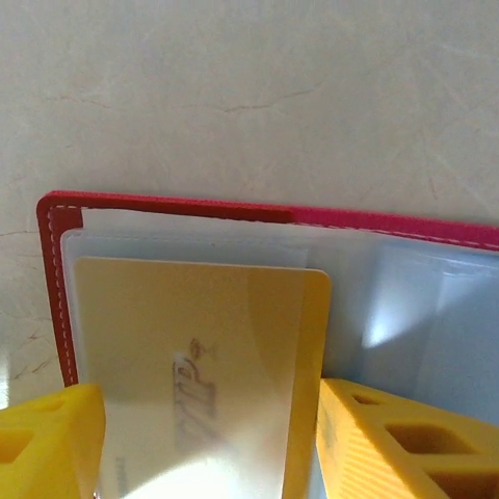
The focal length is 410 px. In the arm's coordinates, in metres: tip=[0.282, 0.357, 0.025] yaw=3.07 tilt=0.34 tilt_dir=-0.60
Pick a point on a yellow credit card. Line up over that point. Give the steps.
Yellow credit card: pixel (195, 364)
Spot straight below the gripper: (209, 398)
Error right in the image ≈ -0.003 m
Error up in the image ≈ 0.009 m
Image right, in the arm's axes = (cos(yaw), sin(yaw)) = (cos(3.07), sin(3.07)) = (-0.997, 0.072)
Image up, in the arm's axes = (-sin(yaw), cos(yaw)) = (-0.072, -0.997)
Move = error right × image right + error up × image up = -0.003 × (-0.997, 0.072) + 0.009 × (-0.072, -0.997) = (0.002, -0.009) m
New position = tip + move = (0.282, 0.357) + (0.002, -0.009) = (0.284, 0.348) m
Distance to move = √(0.002² + (-0.009)²) = 0.009 m
Lined up before the move (within 0.02 m)? 0.009 < 0.02, so yes
